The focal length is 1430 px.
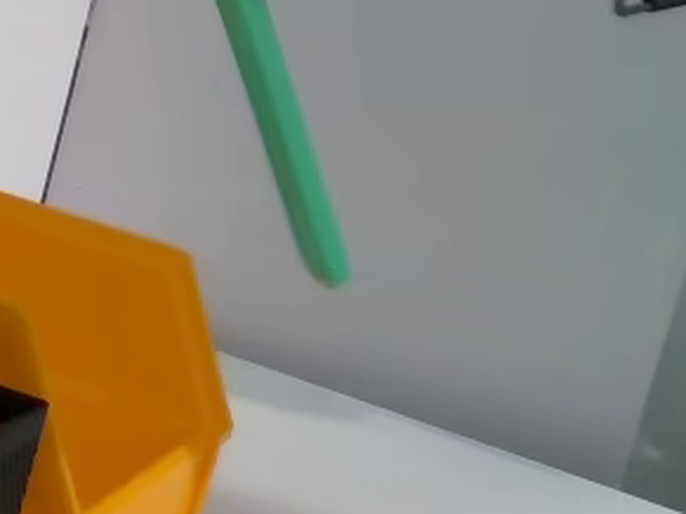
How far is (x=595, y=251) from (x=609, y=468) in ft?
0.431

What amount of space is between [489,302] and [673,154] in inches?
5.55

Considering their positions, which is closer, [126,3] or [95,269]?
[95,269]

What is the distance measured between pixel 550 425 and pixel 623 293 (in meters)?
0.092

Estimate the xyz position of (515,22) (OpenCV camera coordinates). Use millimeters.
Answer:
(102, -139, 844)

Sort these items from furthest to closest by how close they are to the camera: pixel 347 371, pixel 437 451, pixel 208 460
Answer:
pixel 347 371
pixel 437 451
pixel 208 460

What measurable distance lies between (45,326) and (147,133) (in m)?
0.370

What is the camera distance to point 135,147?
907 mm

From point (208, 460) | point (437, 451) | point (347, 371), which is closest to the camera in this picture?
point (208, 460)

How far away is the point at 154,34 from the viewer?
2.939 feet

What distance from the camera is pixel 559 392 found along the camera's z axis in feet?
2.830

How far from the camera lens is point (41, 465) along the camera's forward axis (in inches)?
16.00

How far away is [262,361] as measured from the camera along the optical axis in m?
0.904

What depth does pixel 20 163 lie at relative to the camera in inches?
34.73

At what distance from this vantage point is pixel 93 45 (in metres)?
0.905

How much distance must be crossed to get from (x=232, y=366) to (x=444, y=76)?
21.4cm

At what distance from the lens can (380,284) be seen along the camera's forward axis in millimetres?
880

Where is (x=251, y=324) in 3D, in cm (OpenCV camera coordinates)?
(-5.7, 4.2, 90.2)

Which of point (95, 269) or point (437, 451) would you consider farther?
point (437, 451)

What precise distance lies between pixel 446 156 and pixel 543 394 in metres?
0.156

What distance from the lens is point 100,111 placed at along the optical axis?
2.985 ft

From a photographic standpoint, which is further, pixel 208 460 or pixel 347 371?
pixel 347 371

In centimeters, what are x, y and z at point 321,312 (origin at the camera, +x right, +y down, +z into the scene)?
(-1.3, 3.4, 89.0)
